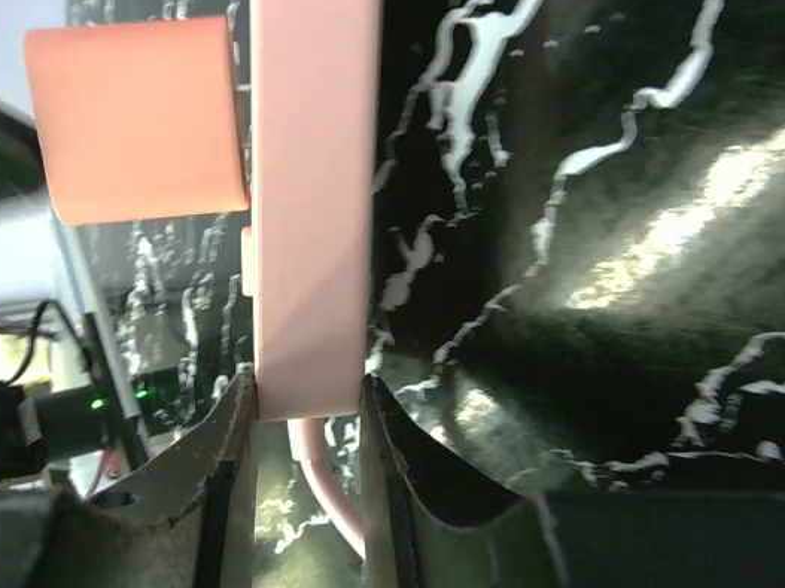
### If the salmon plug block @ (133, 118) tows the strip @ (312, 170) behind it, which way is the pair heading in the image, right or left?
left

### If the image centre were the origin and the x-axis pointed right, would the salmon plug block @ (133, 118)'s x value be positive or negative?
negative

